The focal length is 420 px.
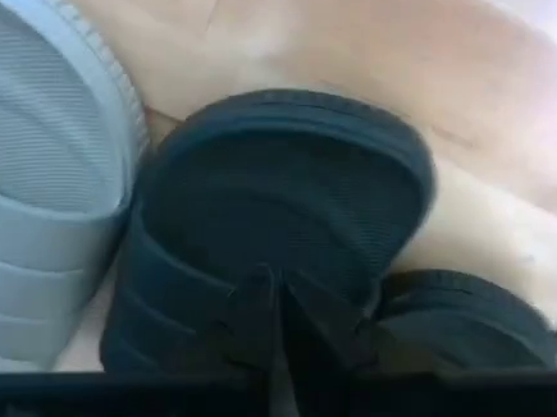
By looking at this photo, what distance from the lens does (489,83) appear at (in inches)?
5.14

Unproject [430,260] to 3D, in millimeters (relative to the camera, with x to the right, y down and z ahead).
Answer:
(63, 22, 179)

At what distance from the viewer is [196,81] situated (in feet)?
0.470

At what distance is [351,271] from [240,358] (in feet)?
0.332

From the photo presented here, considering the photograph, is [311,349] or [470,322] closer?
[311,349]

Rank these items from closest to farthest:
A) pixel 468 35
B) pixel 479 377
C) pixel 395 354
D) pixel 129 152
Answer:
1. pixel 479 377
2. pixel 395 354
3. pixel 468 35
4. pixel 129 152

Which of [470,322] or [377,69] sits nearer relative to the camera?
[377,69]

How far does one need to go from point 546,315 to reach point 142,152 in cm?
18.5

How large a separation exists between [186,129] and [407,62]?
75 mm

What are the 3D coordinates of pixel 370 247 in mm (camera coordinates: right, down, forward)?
(33, 14, 152)

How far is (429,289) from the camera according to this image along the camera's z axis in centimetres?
17.6

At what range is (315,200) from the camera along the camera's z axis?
0.144m

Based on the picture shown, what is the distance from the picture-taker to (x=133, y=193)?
0.159 m

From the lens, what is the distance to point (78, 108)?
0.143m

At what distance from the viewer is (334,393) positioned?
6.3 cm

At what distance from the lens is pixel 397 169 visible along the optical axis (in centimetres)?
13.7

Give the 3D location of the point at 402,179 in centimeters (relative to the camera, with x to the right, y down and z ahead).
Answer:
(4.0, -0.9, 13.9)

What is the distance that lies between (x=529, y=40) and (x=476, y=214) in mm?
64

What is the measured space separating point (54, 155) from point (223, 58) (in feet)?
0.245

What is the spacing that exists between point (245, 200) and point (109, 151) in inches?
2.15

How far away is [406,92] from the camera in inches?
5.35

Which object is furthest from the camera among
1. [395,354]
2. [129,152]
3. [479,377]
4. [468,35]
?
[129,152]

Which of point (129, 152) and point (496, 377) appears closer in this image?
point (496, 377)
